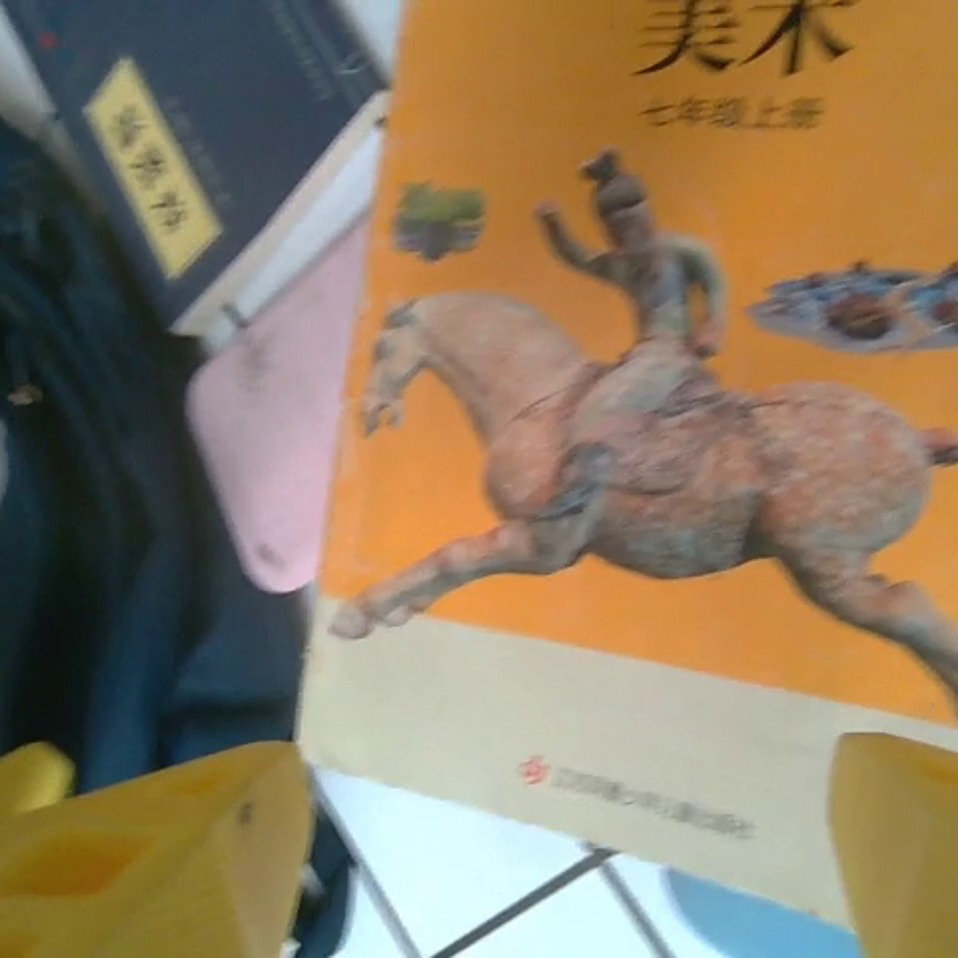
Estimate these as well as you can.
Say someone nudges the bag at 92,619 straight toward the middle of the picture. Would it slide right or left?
right
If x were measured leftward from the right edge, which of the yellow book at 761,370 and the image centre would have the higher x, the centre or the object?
the centre
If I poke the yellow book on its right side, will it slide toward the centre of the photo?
yes
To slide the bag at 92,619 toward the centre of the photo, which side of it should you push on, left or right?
left
